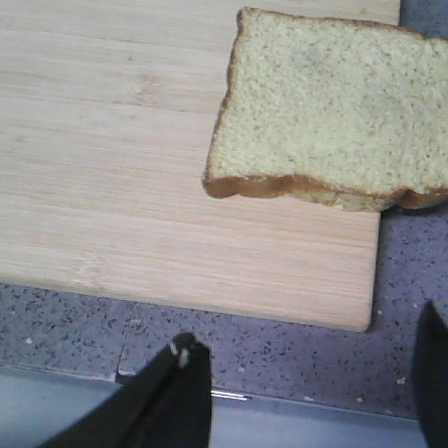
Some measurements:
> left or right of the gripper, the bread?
right
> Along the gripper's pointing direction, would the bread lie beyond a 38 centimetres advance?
no
